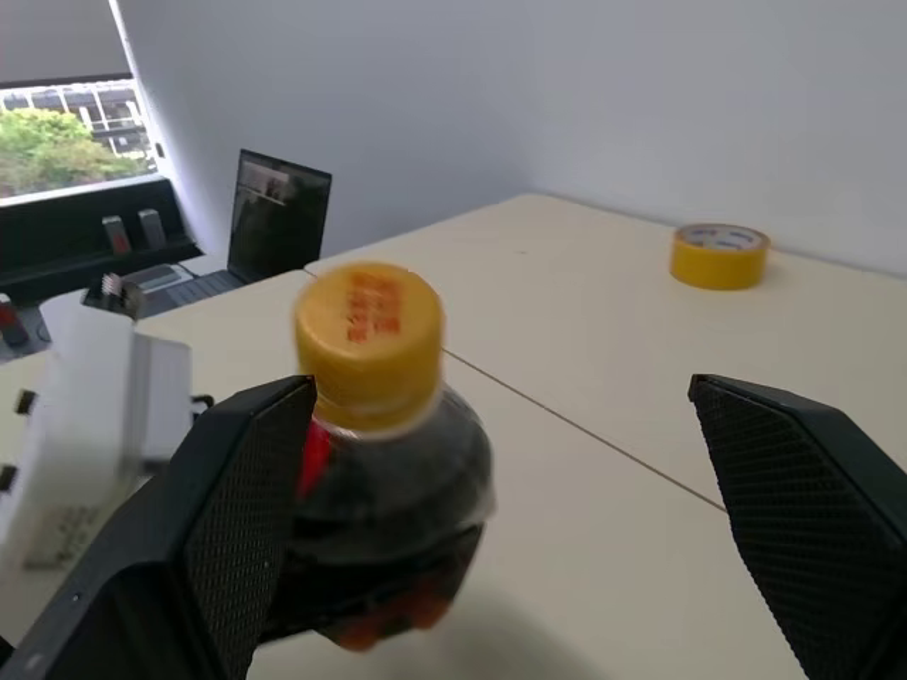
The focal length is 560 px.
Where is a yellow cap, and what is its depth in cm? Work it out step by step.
Location: (370, 319)
Endpoints: (369, 262), (369, 429)
Apparent size = 429 - 262 = 167 px
Actual size ≈ 3.4 cm
Distance from the camera = focal length × actual size / apparent size = 560 × 3.4 / 167 = 11.4 cm
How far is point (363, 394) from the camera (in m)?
0.105
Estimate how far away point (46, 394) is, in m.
0.098
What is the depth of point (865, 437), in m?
0.071
